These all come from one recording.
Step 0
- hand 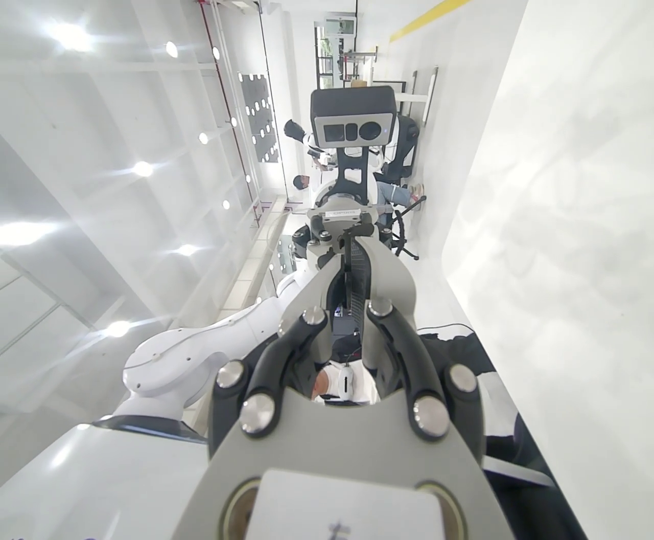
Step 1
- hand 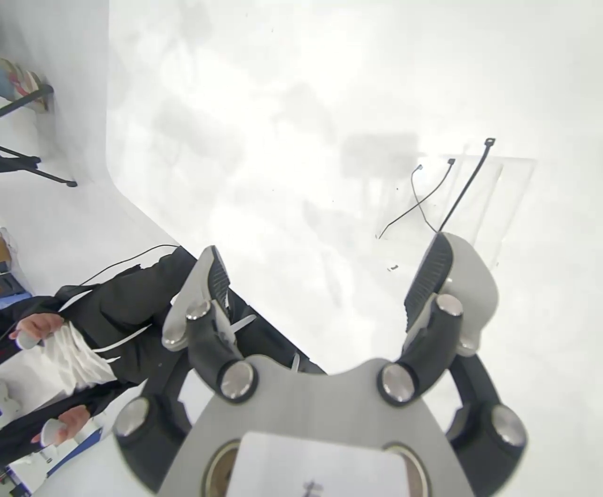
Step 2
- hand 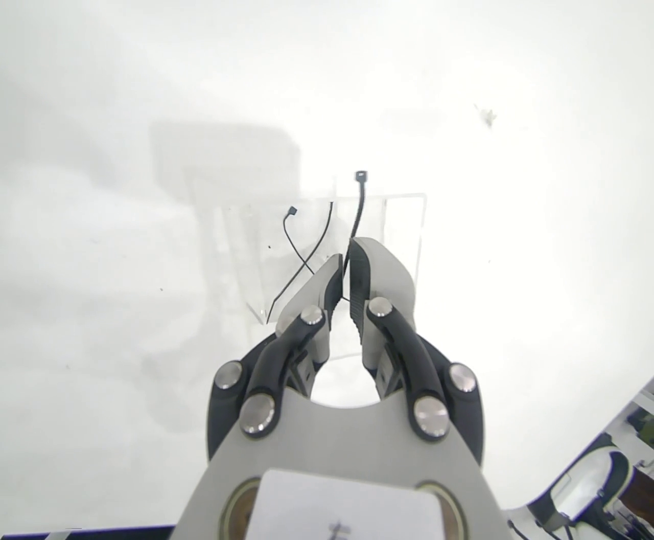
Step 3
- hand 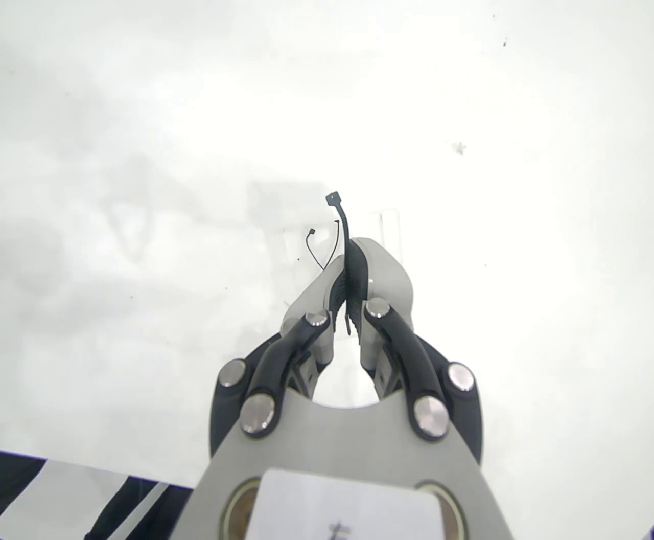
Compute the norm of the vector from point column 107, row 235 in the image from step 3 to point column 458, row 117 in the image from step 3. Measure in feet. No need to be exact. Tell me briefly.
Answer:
Somewhere around 1 ft.
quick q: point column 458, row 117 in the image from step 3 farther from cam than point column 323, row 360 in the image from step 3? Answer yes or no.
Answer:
Yes.
